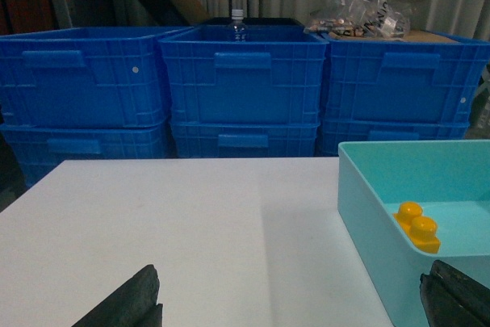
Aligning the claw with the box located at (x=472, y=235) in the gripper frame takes 26.5 centimetres right and 19.2 centimetres down.
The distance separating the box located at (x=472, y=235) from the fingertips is 42.0 centimetres.
